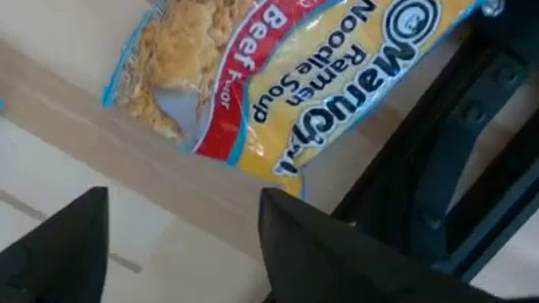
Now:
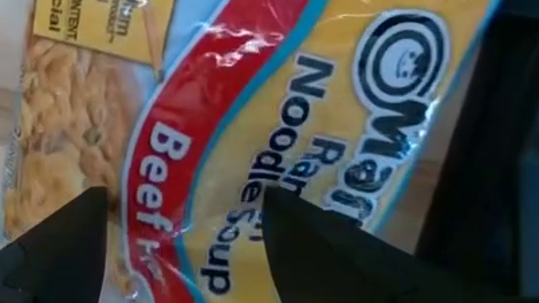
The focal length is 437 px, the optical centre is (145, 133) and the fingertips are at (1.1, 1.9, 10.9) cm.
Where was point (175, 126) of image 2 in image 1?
[281, 10]
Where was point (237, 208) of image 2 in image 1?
[292, 74]
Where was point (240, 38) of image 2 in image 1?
out of view
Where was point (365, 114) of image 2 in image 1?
[382, 41]
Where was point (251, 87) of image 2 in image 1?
[330, 3]
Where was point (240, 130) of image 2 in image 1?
[315, 24]
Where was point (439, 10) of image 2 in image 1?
out of view
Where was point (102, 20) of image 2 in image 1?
out of view
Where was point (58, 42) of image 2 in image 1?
out of view
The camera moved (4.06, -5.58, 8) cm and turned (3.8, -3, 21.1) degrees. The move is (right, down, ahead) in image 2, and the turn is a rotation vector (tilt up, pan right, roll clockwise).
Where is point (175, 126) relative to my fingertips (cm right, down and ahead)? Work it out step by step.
Match in image 1: (281, 10)
Lens distortion: small
Corrected for the turn = (281, 10) rotated by (-3.8, 3, -21.1) degrees = (255, -6)
Shift in y = -6 - 126 = -132 px
Pixels from centre = -6 - 133 = -139 px
Depth = (focal length · move down - pixels from centre · move ahead) / shift = (437 · (-5.58) - (-139) · 8) / (-132) = (-2438.46 - (-1112)) / (-132) = -1326.46 / (-132) = 10.0 cm
Right of the camera = (x - centre x) · depth / focal length = (175 - 145) · 10.0 / 437 = 0.7 cm
Down from the camera = (y - centre y) · depth / focal length = (126 - 133) · 10.0 / 437 = -0.2 cm
From the fingertips = (right, down, depth) - fingertips = (0.7, -0.2, 10.0) - (1.1, 1.9, 10.9) = (-0.4, -2.1, -0.9) cm
Between the fingers? no
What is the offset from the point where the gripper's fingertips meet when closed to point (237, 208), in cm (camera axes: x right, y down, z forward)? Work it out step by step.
Match in image 1: (292, 74)
Lens distortion: small
Corrected for the turn = (292, 74) rotated by (-3.8, 3, -21.1) degrees = (289, 49)
Shift in y = 49 - 208 = -159 px
Pixels from centre = 49 - 133 = -84 px
Depth = (focal length · move down - pixels from centre · move ahead) / shift = (437 · (-5.58) - (-84) · 8) / (-159) = (-2438.46 - (-672)) / (-159) = -1766.46 / (-159) = 11.1 cm
Right of the camera = (x - centre x) · depth / focal length = (237 - 145) · 11.1 / 437 = 2.3 cm
Down from the camera = (y - centre y) · depth / focal length = (208 - 133) · 11.1 / 437 = 1.9 cm
From the fingertips = (right, down, depth) - fingertips = (2.3, 1.9, 11.1) - (1.1, 1.9, 10.9) = (1.2, 0.0, 0.2) cm
Between the fingers? yes
